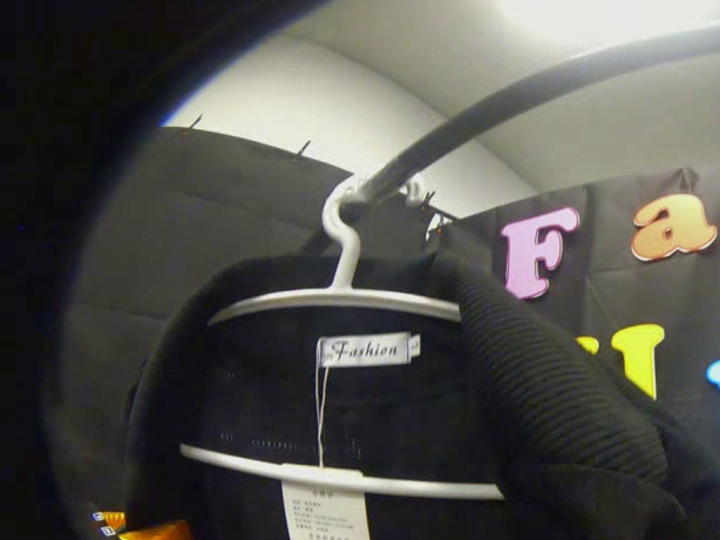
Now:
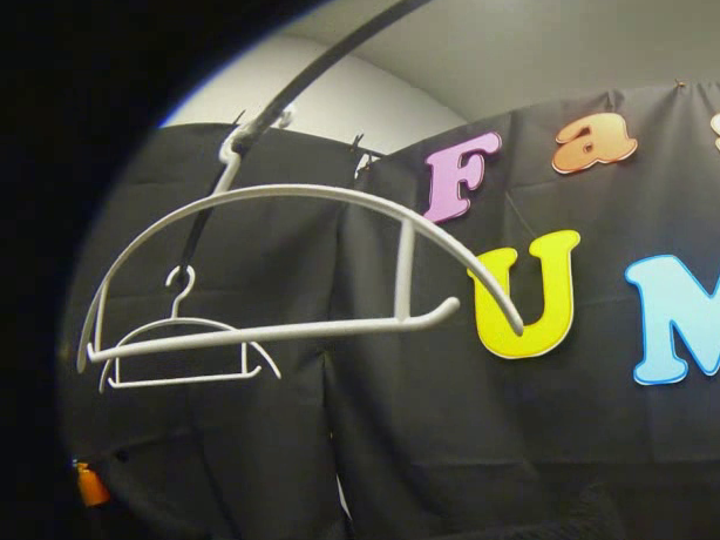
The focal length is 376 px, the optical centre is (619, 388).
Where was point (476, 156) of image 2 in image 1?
[554, 233]
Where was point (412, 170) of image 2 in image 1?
[486, 239]
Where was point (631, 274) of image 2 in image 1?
[713, 373]
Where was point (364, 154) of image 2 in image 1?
[435, 214]
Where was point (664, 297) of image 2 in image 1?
out of view
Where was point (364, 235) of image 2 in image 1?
hidden
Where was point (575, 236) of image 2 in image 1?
[659, 331]
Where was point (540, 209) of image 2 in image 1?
[621, 298]
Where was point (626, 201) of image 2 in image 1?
[707, 294]
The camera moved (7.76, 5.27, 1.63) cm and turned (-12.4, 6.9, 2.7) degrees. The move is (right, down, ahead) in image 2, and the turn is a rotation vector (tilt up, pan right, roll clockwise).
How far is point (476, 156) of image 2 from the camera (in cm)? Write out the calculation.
Same point in image 1: (554, 233)
Lens distortion: too large to triangulate
Depth ≈ 85.5 cm
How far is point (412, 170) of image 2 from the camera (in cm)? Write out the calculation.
Same point in image 1: (486, 239)
Lens distortion: too large to triangulate
Depth ≈ 90.3 cm
